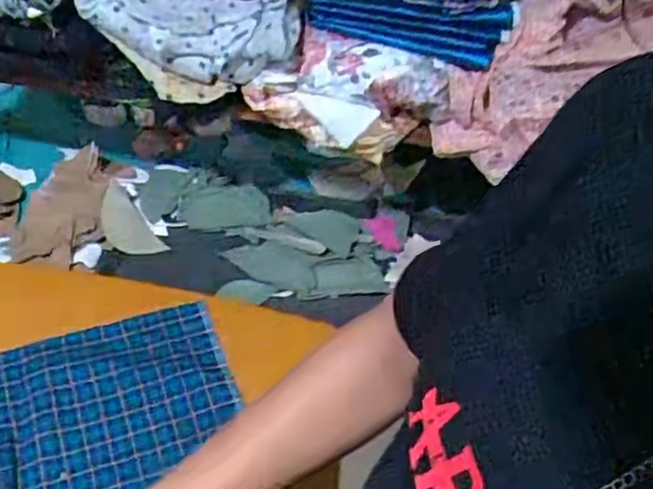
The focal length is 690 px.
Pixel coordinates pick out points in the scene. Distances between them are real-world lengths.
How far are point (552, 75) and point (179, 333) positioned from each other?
44.4cm

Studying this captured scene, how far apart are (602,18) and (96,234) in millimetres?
638

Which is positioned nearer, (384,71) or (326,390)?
(326,390)

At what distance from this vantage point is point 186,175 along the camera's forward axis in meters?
0.97

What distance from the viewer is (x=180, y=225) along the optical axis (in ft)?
3.02

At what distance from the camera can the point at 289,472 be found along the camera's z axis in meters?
0.44

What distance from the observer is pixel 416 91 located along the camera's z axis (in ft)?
2.18

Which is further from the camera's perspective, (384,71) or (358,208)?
(358,208)

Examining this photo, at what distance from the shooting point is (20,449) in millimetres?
619

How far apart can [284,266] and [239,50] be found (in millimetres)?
328

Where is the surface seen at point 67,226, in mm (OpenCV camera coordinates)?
(-335, -24, 887)

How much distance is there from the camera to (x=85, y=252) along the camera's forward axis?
0.88 metres

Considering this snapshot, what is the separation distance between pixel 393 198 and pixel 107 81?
44.0cm

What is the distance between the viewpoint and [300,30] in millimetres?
664

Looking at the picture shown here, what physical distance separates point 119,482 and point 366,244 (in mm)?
437

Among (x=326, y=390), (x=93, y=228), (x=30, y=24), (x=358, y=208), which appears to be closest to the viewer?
(x=326, y=390)

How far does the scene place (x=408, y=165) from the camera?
3.329 ft

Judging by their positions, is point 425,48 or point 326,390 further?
point 425,48

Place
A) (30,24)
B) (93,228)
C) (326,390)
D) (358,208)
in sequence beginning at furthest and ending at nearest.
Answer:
(358,208) > (93,228) > (30,24) > (326,390)

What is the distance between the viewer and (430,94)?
668 mm

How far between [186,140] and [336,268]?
0.35m

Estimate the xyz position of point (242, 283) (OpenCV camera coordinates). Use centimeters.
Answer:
(-10.6, 4.9, 86.8)

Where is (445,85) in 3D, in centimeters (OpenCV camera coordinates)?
(11.4, -15.3, 66.5)
